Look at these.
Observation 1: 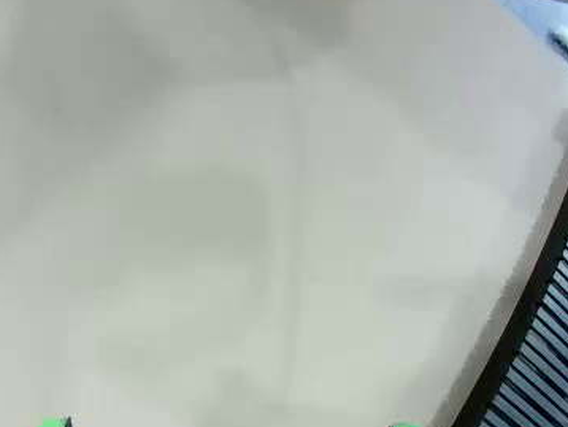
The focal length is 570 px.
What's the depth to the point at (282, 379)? Around 263 millimeters
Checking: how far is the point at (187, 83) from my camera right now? Around 290 millimeters
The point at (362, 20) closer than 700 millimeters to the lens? Yep
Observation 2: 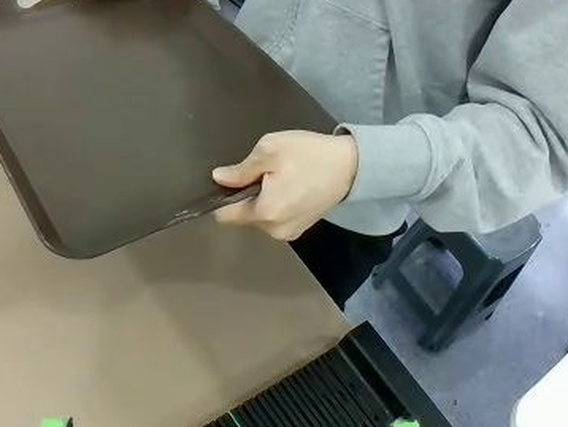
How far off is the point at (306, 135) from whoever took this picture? Around 480 millimeters
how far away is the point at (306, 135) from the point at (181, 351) Around 270 millimeters
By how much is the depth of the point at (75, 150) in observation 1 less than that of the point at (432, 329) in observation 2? 1307 millimeters
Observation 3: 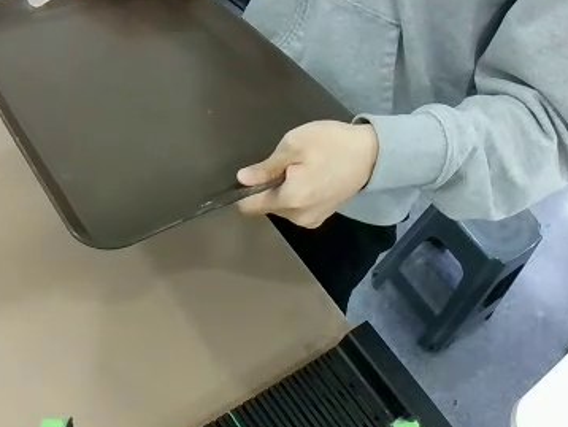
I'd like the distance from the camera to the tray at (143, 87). Around 560 millimeters
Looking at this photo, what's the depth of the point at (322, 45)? Around 638 millimeters
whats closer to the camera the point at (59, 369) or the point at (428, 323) The point at (59, 369)
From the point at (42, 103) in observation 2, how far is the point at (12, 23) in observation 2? Around 156 millimeters
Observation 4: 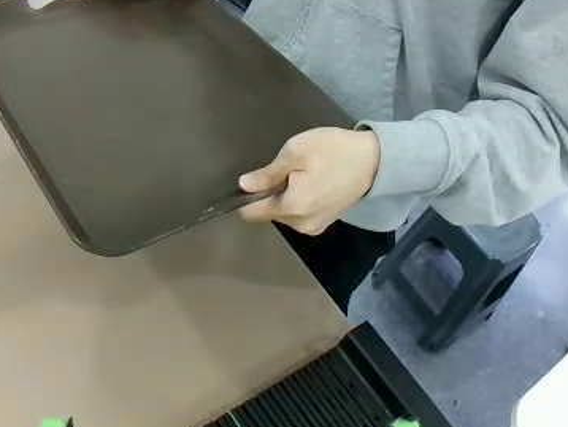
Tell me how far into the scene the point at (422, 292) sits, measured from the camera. Around 1685 millimeters
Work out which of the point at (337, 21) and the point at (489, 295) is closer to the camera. The point at (337, 21)
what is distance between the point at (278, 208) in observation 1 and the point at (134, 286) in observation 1 Around 81 millimeters
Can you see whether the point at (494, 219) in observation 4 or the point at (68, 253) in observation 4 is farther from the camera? The point at (68, 253) in observation 4
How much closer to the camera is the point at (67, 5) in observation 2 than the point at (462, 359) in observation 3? 1002 millimeters
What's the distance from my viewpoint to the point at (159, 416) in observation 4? Around 537 millimeters
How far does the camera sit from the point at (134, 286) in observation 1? Around 256 millimeters
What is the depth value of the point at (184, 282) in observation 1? Around 263 millimeters
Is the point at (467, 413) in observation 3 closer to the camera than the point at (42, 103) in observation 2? Nope
